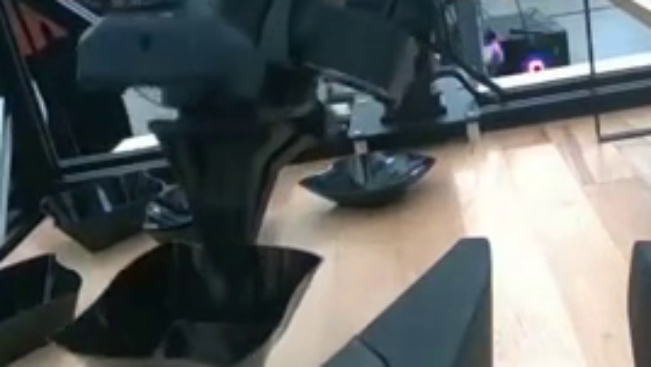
The surface at column 183, row 69 vs the surface at column 649, row 324, which is nearer the lens?
surface at column 649, row 324
What's the depth to the surface at column 601, row 86, in centimetres?
77.4
Of the surface at column 61, row 317 and the surface at column 399, row 115, is the latter farther from the camera?
yes
How much is the distance from the surface at column 402, row 266 to the surface at column 649, row 324, in centimetres?
45.5
